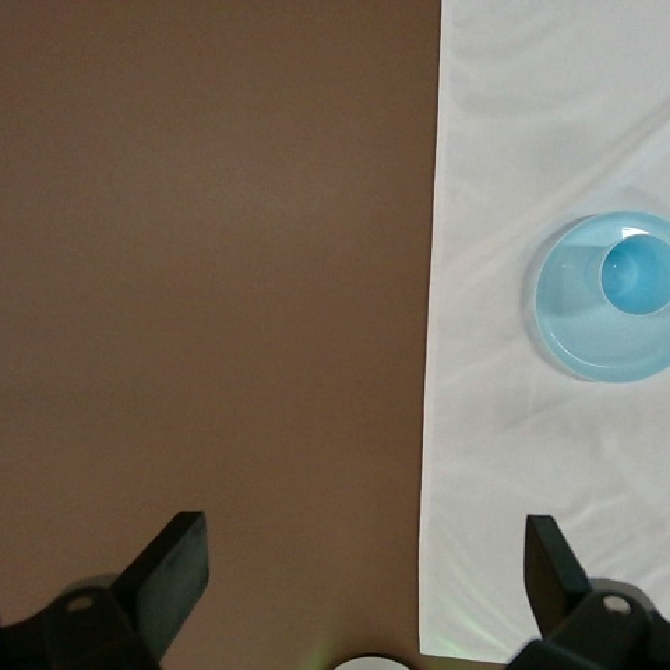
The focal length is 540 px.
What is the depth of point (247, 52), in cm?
57.0
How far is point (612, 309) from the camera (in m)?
0.592
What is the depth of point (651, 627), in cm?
10.0
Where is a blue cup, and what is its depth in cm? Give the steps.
Location: (638, 275)
Opposite edges: (612, 303), (669, 246)
Apparent size = sqrt((669 - 612)^2 + (303 - 246)^2) = 81 px
True size ≈ 8.5 cm
Depth = focal length * true size / apparent size = 540 * 8.5 / 81 = 56.7 cm
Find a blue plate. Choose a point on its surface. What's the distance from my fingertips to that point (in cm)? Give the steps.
Where the fingertips would meet: pixel (365, 545), depth ≈ 16.4 cm
Blue plate: pixel (570, 327), depth ≈ 59.8 cm
Forward = object depth - fingertip depth = 59.8 - 16.4 = 43.4 cm
Right of the fingertips ≈ 19.9 cm
Down from the fingertips ≈ -7.7 cm
Straight-line distance = sqrt(forward^2 + right^2 + down^2) = sqrt(43.4^2 + 19.9^2 + (-7.7)^2) = 48.4 cm
